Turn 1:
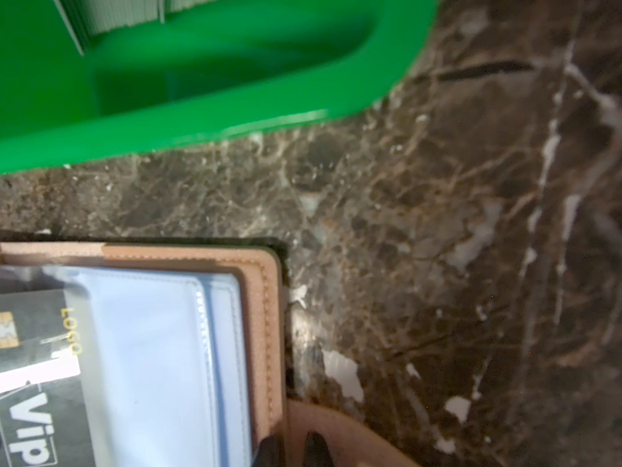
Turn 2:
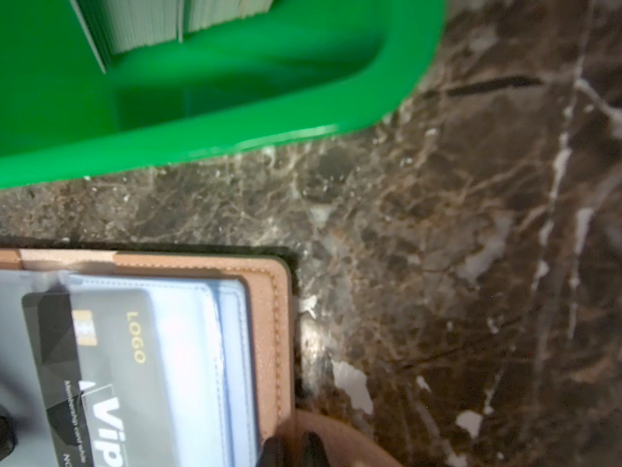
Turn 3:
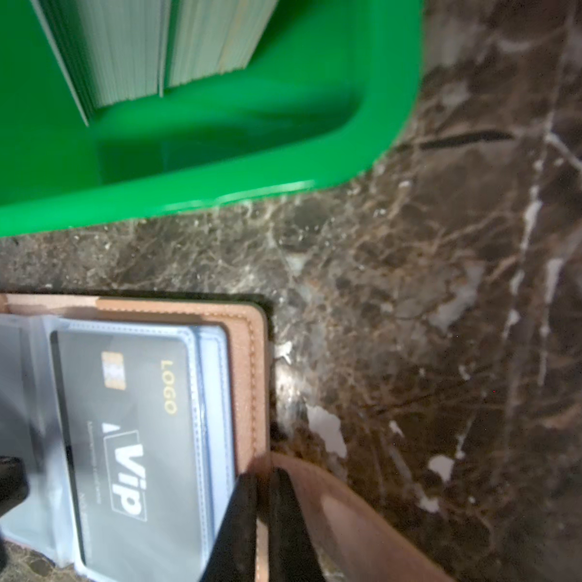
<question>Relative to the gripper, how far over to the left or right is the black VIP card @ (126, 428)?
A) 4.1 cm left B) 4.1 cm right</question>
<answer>A)</answer>
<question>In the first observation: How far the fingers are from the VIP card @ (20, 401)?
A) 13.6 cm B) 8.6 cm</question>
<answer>B)</answer>
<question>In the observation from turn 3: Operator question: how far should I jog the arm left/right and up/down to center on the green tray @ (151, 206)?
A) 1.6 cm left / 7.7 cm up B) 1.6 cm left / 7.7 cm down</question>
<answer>A)</answer>
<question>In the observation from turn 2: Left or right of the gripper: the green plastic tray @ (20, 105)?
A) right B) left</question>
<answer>B)</answer>
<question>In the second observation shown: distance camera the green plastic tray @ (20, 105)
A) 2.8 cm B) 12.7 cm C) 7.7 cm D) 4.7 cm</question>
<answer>C)</answer>
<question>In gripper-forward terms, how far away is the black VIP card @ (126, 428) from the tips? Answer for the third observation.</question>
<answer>1.3 cm.</answer>
